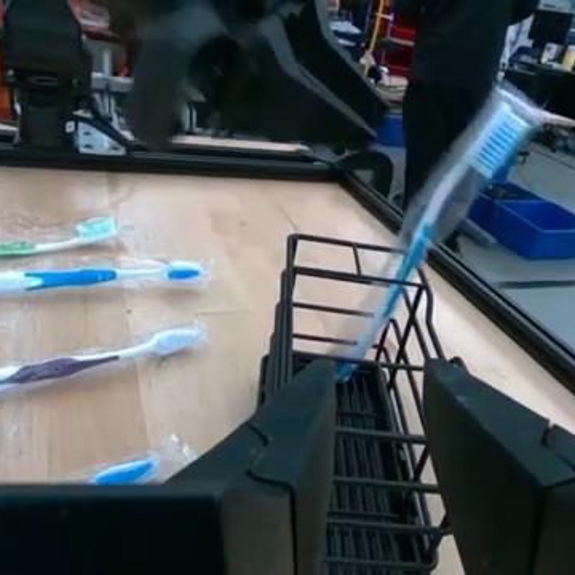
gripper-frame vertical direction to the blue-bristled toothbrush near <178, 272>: down
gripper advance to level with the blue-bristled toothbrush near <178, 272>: 287mm
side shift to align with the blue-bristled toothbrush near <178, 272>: 129mm left
